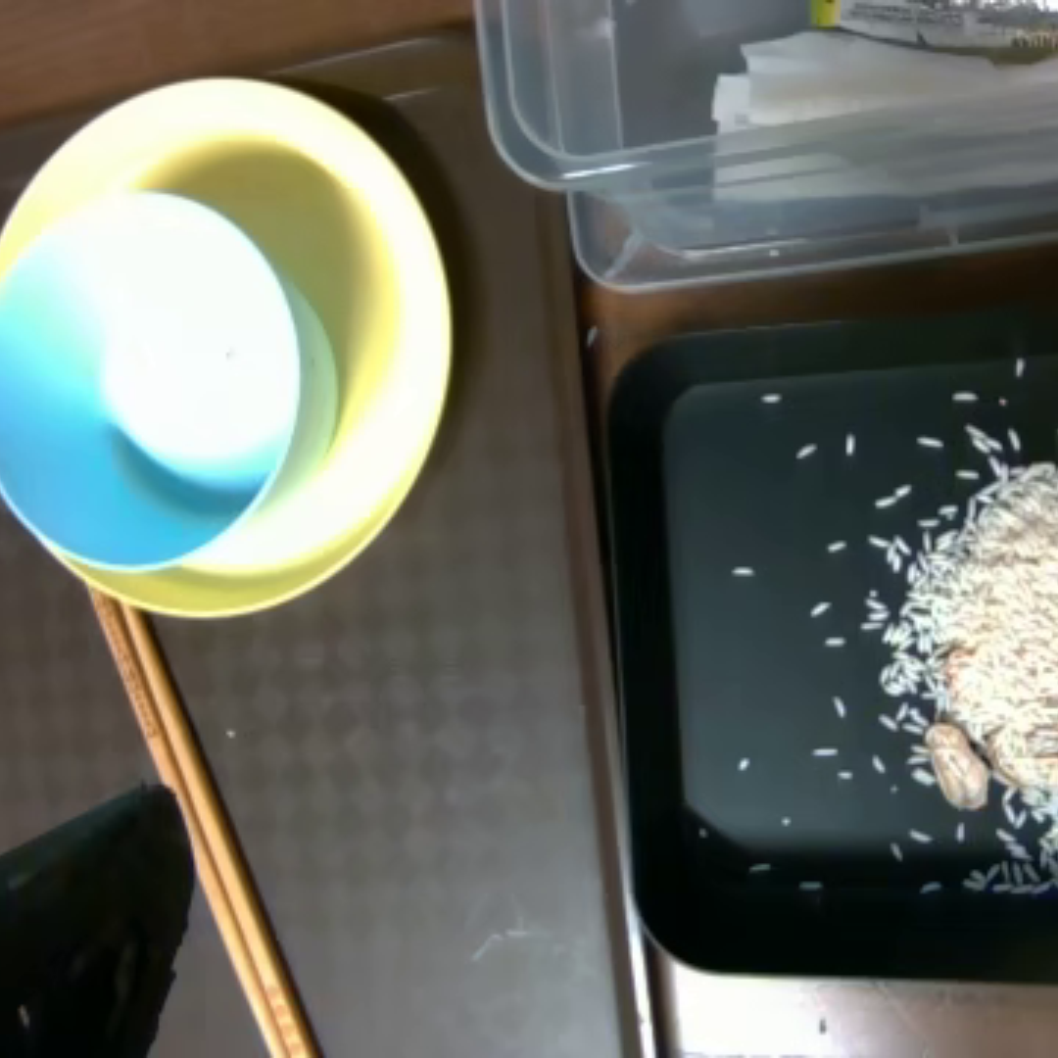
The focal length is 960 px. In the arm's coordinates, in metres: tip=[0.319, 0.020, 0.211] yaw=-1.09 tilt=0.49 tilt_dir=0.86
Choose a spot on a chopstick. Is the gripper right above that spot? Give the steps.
Chopstick: at (224, 880)
Going straight down, the gripper lands at: (778, 649)
Error right in the picture ≈ -0.199 m
Error up in the picture ≈ -0.090 m
Picture right, in the arm's axes = (cos(yaw), sin(yaw)) = (cos(-1.09), sin(-1.09)) = (0.462, -0.887)
Picture up, in the arm's axes = (-sin(yaw), cos(yaw)) = (0.887, 0.462)
Move = error right × picture right + error up × picture up = -0.199 × (0.462, -0.887) + (-0.090) × (0.887, 0.462) = (-0.172, 0.135) m
New position = tip + move = (0.319, 0.020) + (-0.172, 0.135) = (0.147, 0.155) m
Distance to move = √((-0.172)² + 0.135²) = 0.219 m
Lined up (within 0.02 m)? 0.219 ≥ 0.02, so no
